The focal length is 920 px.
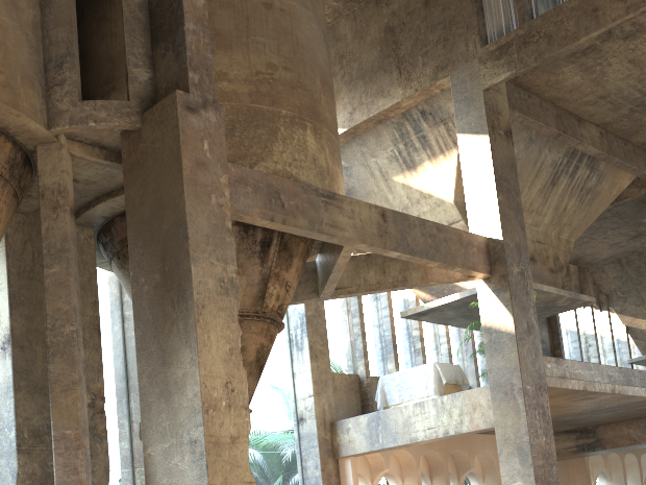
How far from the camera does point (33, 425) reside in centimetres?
1136

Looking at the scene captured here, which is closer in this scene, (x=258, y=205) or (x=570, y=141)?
(x=258, y=205)

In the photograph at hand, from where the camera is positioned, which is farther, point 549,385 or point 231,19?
point 549,385

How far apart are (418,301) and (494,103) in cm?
579

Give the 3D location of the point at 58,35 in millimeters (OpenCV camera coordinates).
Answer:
(-2914, -2228, 10594)

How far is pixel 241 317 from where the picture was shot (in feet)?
41.5

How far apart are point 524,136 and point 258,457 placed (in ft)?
144

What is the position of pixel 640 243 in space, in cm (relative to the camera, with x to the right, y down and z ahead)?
(840, 8, 2507)

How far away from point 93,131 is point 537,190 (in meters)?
11.1

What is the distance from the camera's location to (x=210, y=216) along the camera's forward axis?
32.3 feet

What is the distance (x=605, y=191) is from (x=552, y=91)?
4.22 metres

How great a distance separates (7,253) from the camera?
1193 cm

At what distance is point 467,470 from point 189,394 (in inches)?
481

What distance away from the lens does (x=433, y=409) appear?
1590cm

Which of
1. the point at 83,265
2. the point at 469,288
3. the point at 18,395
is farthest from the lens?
the point at 469,288

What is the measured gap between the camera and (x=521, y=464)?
14.0m

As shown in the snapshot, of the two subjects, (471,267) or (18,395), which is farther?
(471,267)

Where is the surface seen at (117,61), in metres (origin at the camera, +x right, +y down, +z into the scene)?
(-2.72, -2.35, 12.67)

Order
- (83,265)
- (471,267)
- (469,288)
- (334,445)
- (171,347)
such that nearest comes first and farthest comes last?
(171,347)
(83,265)
(471,267)
(334,445)
(469,288)

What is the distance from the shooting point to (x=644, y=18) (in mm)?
15581

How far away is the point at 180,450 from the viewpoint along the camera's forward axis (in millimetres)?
9082

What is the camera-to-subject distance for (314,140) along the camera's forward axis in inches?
512

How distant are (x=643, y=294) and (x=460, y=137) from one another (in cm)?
1295
